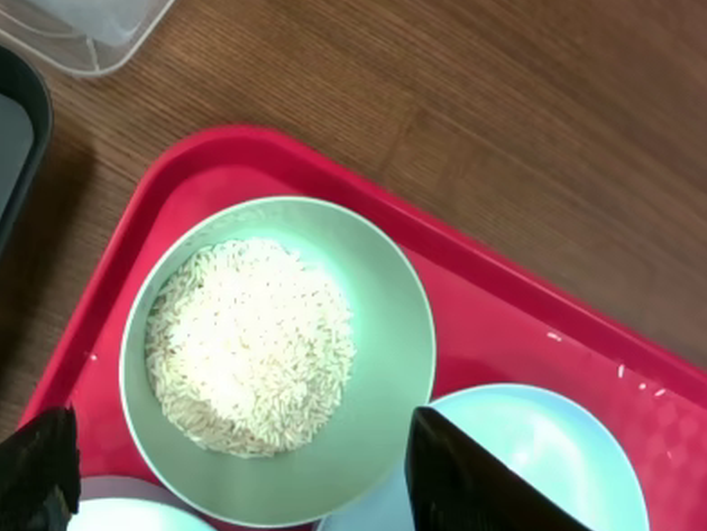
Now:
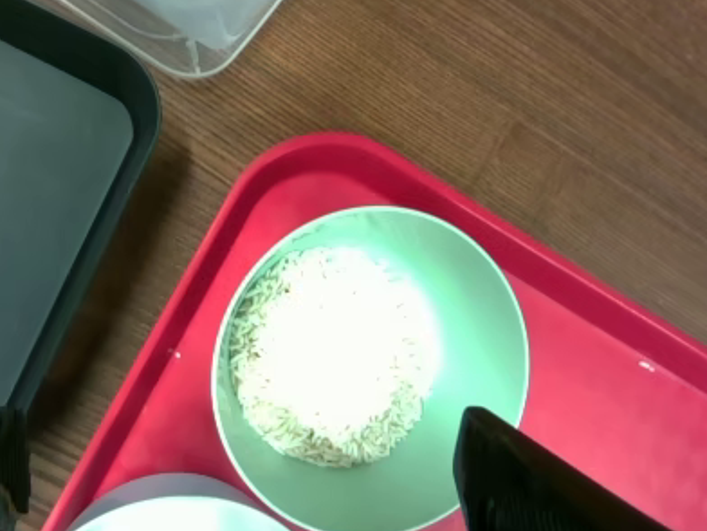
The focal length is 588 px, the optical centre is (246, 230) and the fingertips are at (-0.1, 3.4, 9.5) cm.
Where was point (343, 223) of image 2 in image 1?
[253, 215]
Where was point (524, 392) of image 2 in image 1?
[433, 368]
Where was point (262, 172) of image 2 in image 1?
[168, 168]
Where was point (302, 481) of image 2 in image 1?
[224, 474]
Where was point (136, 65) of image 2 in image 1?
[25, 67]
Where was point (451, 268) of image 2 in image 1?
[361, 254]
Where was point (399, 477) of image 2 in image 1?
[321, 462]
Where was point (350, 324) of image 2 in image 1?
[266, 315]
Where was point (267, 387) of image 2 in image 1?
[185, 383]
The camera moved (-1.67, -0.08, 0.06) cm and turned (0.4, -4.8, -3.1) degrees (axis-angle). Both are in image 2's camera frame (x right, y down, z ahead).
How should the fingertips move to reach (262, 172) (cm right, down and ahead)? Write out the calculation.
Match in image 1: (168, 168)
Lens distortion: small
With the camera's turn undone = (168, 168) rotated by (-0.4, 4.8, 3.1) degrees = (221, 170)
Disparity in x = 221 - 262 = -41 px
Pixels from centre = 221 - 246 = -25 px
Depth = (focal length * move right - pixels from centre * move ahead) / disparity = (588 * (-1.67) - (-25) * 0.06) / (-41) = (-981.96 - (-1.5)) / (-41) = -980.46 / (-41) = 23.9 cm
Right of the camera = (x - centre x) * depth / focal length = (262 - 246) * 23.9 / 588 = 0.7 cm
Down from the camera = (y - centre y) * depth / focal length = (172 - 230) * 23.9 / 588 = -2.4 cm
Offset = (right, down, depth) - fingertips = (0.7, -2.4, 23.9) - (-0.1, 3.4, 9.5) = (0.8, -5.8, 14.4) cm
If I closed now, would that point be between the fingertips? no
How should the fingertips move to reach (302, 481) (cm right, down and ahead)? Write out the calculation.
Match in image 1: (224, 474)
Lens distortion: small
With the camera's turn undone = (224, 474) rotated by (-0.4, 4.8, 3.1) degrees = (260, 478)
Disparity in x = 260 - 302 = -42 px
Pixels from centre = 260 - 246 = 14 px
Depth = (focal length * move right - pixels from centre * move ahead) / disparity = (588 * (-1.67) - 14 * 0.06) / (-42) = (-981.96 - 0.84) / (-42) = -982.8 / (-42) = 23.4 cm
Right of the camera = (x - centre x) * depth / focal length = (302 - 246) * 23.4 / 588 = 2.2 cm
Down from the camera = (y - centre y) * depth / focal length = (481 - 230) * 23.4 / 588 = 10.0 cm
Offset = (right, down, depth) - fingertips = (2.2, 10.0, 23.4) - (-0.1, 3.4, 9.5) = (2.3, 6.6, 13.9) cm
If I closed now, would that point be between the fingertips? no
